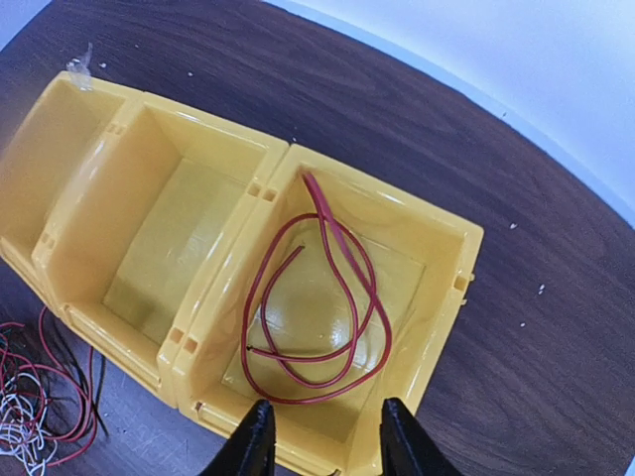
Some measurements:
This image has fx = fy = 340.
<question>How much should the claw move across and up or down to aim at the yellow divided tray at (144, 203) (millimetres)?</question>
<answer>147 mm left and 12 mm up</answer>
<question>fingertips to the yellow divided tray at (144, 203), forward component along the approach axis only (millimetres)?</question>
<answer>173 mm</answer>
